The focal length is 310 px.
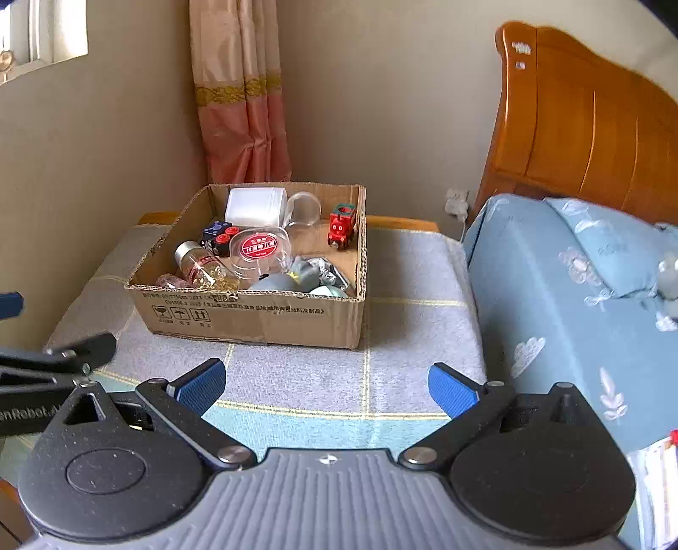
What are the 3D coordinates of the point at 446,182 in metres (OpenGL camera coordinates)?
(0.454, 0.412, -1.099)

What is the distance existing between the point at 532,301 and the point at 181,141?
0.96 m

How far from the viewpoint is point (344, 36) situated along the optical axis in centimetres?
78.0

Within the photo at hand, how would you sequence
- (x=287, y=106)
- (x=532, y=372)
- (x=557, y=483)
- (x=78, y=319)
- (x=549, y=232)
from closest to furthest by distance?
(x=557, y=483)
(x=78, y=319)
(x=532, y=372)
(x=549, y=232)
(x=287, y=106)

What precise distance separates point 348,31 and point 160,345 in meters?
1.04

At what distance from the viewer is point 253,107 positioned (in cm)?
70.0

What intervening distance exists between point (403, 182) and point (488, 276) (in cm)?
49.7

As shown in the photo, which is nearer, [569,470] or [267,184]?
[569,470]

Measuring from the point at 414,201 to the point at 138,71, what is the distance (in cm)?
104.0

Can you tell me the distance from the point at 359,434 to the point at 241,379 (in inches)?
5.11

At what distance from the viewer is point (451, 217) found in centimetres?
119.5

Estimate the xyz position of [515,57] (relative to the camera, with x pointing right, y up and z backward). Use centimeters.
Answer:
(57.9, 72.0, -63.8)

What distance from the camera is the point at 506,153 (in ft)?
2.63

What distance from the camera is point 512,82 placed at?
0.68 metres

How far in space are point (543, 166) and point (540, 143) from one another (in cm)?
7.8

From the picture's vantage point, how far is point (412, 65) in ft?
2.69

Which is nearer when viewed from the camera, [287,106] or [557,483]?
[557,483]

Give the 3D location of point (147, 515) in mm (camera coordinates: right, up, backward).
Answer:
(-29, -36, -35)

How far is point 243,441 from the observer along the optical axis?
0.850 feet

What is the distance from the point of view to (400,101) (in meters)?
0.92

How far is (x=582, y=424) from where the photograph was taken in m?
0.06

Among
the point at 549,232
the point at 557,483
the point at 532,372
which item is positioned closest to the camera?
the point at 557,483
